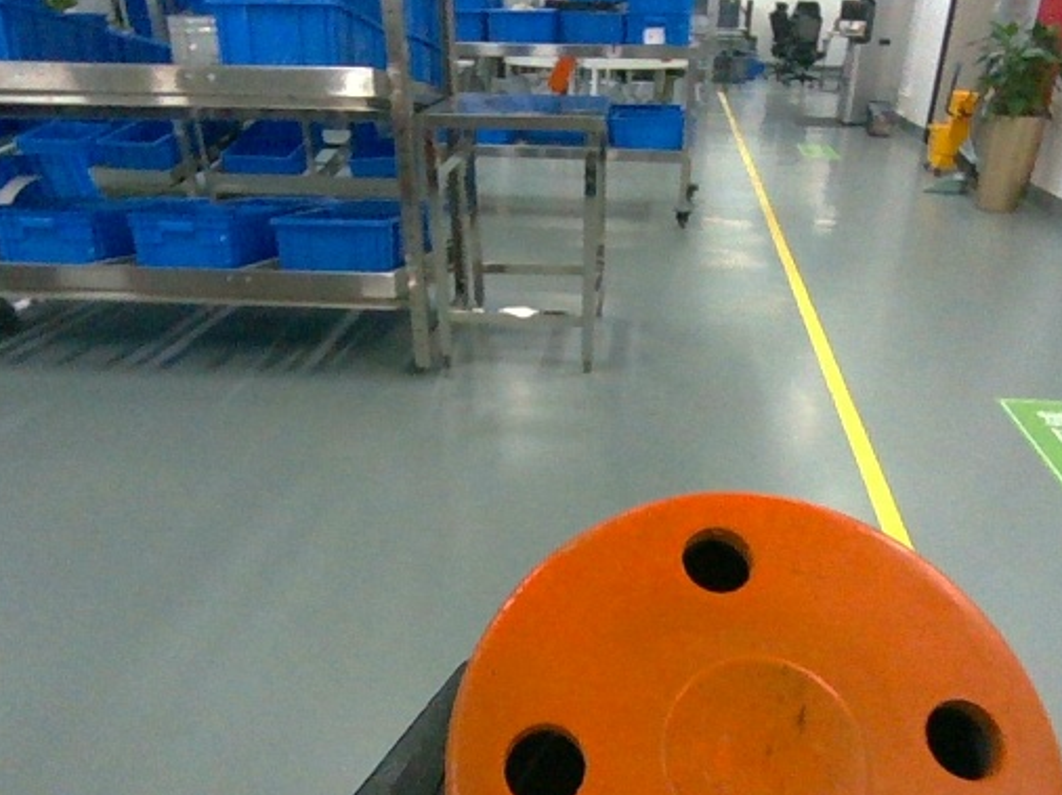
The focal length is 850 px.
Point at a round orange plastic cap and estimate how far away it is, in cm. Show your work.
Location: (748, 747)
Opposite edges: (452, 736), (1052, 736)
Apparent span = 1052 - 452 = 600 px
Physical span: about 4.7 cm
Depth = focal length * physical span / apparent span = 850 * 4.7 / 600 = 6.7 cm
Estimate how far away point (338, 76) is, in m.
2.183
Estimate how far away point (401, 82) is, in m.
2.298
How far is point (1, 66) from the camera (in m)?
2.226
